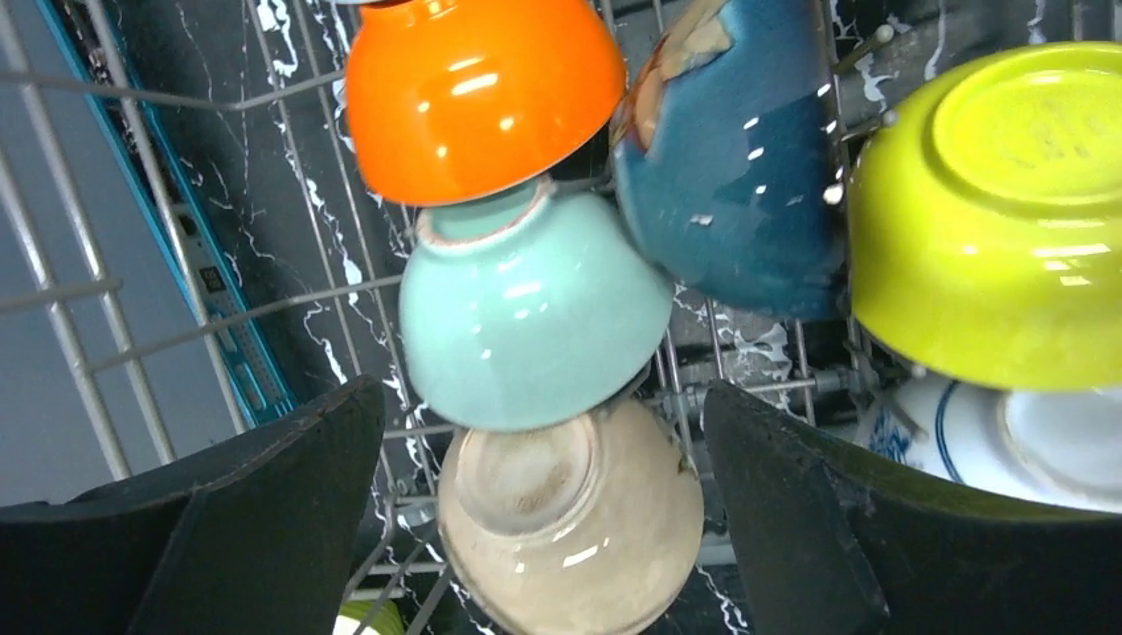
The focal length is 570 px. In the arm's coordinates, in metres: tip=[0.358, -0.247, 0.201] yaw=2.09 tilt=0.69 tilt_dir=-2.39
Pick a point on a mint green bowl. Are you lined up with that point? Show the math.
Mint green bowl: at (535, 300)
Going straight down, the gripper lands at: (573, 340)
Error right in the picture: about -0.014 m
Error up in the picture: about 0.015 m
Picture right, in the arm's axes = (cos(yaw), sin(yaw)) = (cos(2.09), sin(2.09)) = (-0.496, 0.868)
Picture up, in the arm's axes = (-sin(yaw), cos(yaw)) = (-0.868, -0.496)
Move = error right * picture right + error up * picture up = -0.014 * (-0.496, 0.868) + 0.015 * (-0.868, -0.496) = (-0.006, -0.020) m
Target = tip + move = (0.358, -0.247) + (-0.006, -0.020) = (0.352, -0.267) m
Distance to move = sqrt((-0.006)^2 + (-0.020)^2) = 0.021 m
Lined up (within 0.02 m)? 0.021 >= 0.02, so no
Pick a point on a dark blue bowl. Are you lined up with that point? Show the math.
Dark blue bowl: at (731, 217)
Going straight down, the gripper lands at: (573, 340)
Error right in the picture: about 0.048 m
Error up in the picture: about 0.044 m
Picture right, in the arm's axes = (cos(yaw), sin(yaw)) = (cos(2.09), sin(2.09)) = (-0.496, 0.868)
Picture up, in the arm's axes = (-sin(yaw), cos(yaw)) = (-0.868, -0.496)
Move = error right * picture right + error up * picture up = 0.048 * (-0.496, 0.868) + 0.044 * (-0.868, -0.496) = (-0.062, 0.020) m
Target = tip + move = (0.358, -0.247) + (-0.062, 0.020) = (0.296, -0.227) m
Distance to move = sqrt((-0.062)^2 + 0.020^2) = 0.065 m
Lined up (within 0.02 m)? 0.065 >= 0.02, so no
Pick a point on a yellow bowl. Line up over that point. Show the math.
Yellow bowl: at (987, 179)
Going straight down, the gripper lands at: (573, 340)
Error right in the picture: about 0.115 m
Error up in the picture: about 0.055 m
Picture right, in the arm's axes = (cos(yaw), sin(yaw)) = (cos(2.09), sin(2.09)) = (-0.496, 0.868)
Picture up, in the arm's axes = (-sin(yaw), cos(yaw)) = (-0.868, -0.496)
Move = error right * picture right + error up * picture up = 0.115 * (-0.496, 0.868) + 0.055 * (-0.868, -0.496) = (-0.105, 0.073) m
Target = tip + move = (0.358, -0.247) + (-0.105, 0.073) = (0.253, -0.174) m
Distance to move = sqrt((-0.105)^2 + 0.073^2) = 0.128 m
Already lined up (within 0.02 m)? 0.128 >= 0.02, so no
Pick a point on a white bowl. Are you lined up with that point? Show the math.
White bowl: at (1022, 443)
Going straight down, the gripper lands at: (573, 340)
Error right in the picture: about 0.140 m
Error up in the picture: about -0.023 m
Picture right, in the arm's axes = (cos(yaw), sin(yaw)) = (cos(2.09), sin(2.09)) = (-0.496, 0.868)
Picture up, in the arm's axes = (-sin(yaw), cos(yaw)) = (-0.868, -0.496)
Move = error right * picture right + error up * picture up = 0.140 * (-0.496, 0.868) + (-0.023) * (-0.868, -0.496) = (-0.049, 0.133) m
Target = tip + move = (0.358, -0.247) + (-0.049, 0.133) = (0.309, -0.114) m
Distance to move = sqrt((-0.049)^2 + 0.133^2) = 0.142 m
Lined up (within 0.02 m)? 0.142 >= 0.02, so no
